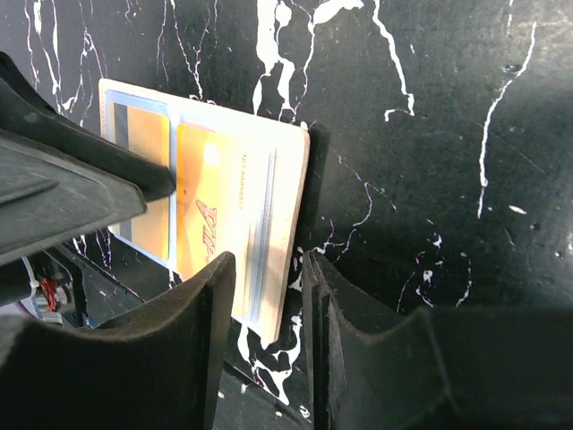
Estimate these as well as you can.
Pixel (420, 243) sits 4.9 inches from the camera.
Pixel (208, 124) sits 6.4 inches from the camera.
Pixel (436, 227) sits 4.7 inches from the camera.
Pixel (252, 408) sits 8.4 inches from the camera.
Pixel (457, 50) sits 4.0 inches from the camera.
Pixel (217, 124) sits 6.3 inches from the camera.
